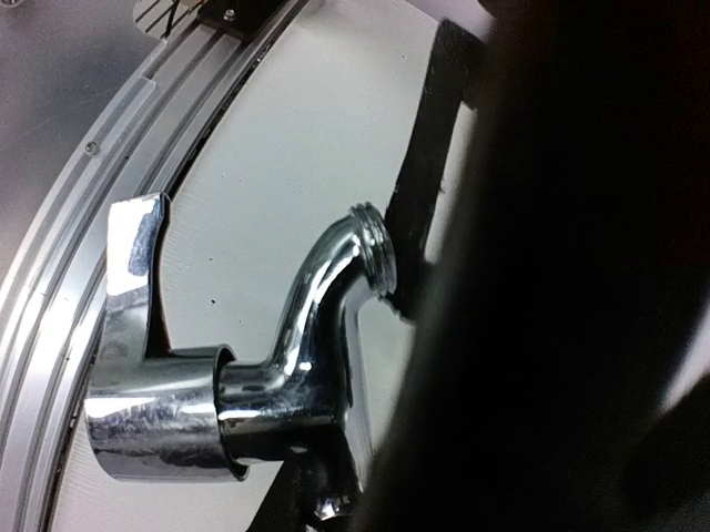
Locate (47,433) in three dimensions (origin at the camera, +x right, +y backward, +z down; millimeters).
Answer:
(-224, -206, 125)

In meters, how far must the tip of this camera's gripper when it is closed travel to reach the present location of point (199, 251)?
0.242

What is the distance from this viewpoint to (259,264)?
31.0 cm

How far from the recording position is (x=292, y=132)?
0.349 m

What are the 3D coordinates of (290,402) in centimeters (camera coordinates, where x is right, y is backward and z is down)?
(-1.0, -6.7, 2.5)

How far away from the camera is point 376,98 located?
0.401 metres

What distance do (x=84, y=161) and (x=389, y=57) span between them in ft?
1.195

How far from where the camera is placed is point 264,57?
357 millimetres

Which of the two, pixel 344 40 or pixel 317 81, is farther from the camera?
pixel 344 40

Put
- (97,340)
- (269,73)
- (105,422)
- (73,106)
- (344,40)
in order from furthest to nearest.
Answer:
1. (344,40)
2. (269,73)
3. (73,106)
4. (97,340)
5. (105,422)

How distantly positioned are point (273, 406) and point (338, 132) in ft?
1.128

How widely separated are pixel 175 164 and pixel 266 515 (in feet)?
0.983

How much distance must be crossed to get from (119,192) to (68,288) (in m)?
0.088

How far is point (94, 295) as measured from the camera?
0.808 feet

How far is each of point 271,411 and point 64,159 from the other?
31.6 centimetres

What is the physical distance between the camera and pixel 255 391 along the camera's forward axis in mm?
67

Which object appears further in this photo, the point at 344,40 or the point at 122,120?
the point at 344,40

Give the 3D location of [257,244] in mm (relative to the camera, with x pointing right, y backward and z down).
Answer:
(-74, -314, -19)

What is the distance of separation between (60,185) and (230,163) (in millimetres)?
152

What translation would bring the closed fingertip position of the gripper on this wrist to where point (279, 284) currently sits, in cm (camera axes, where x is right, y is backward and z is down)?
(-5.8, -21.9, -3.7)

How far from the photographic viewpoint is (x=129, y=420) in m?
0.061

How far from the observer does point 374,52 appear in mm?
418

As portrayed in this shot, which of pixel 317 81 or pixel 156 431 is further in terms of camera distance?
pixel 317 81

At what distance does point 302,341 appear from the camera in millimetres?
71

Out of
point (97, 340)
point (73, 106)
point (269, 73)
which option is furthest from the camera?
point (269, 73)

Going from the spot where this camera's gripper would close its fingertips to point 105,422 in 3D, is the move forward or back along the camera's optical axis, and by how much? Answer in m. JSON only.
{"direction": "back", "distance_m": 0.034}

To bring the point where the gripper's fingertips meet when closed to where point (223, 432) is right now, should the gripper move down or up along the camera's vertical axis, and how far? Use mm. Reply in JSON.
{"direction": "up", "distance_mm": 21}
